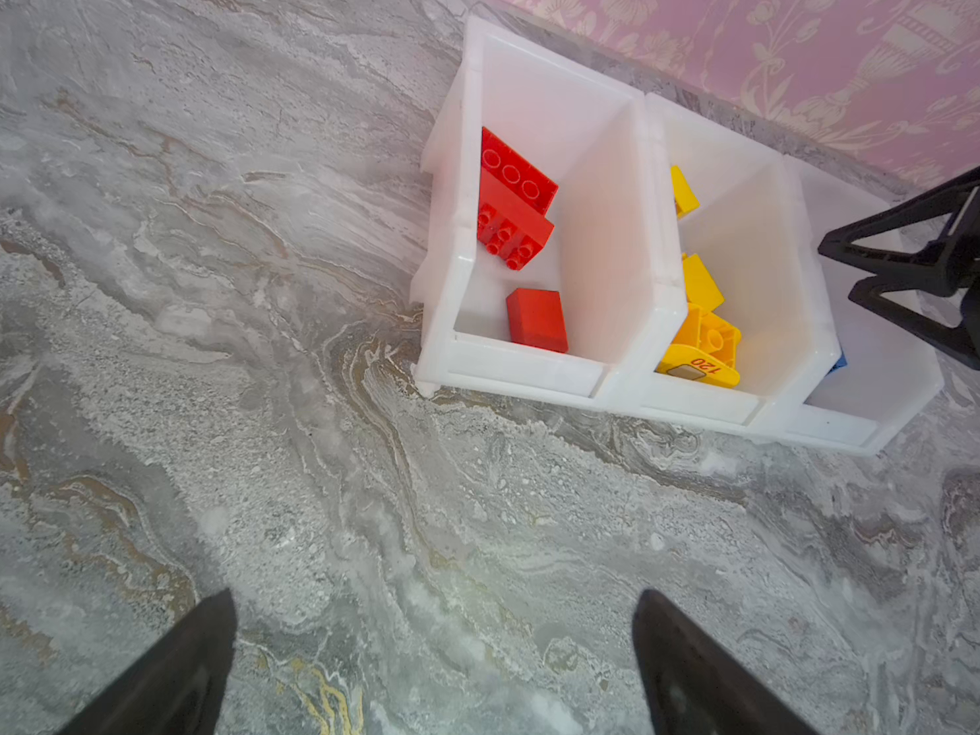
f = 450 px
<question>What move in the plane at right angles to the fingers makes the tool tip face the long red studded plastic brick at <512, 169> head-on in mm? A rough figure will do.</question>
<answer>55 millimeters to the right, 61 millimeters up.</answer>
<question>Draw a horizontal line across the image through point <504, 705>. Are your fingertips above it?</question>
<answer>Yes.</answer>
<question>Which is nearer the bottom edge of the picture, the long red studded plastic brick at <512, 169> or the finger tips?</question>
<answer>The finger tips.</answer>
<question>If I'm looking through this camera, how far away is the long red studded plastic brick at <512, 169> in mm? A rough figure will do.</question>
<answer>297 millimeters.</answer>
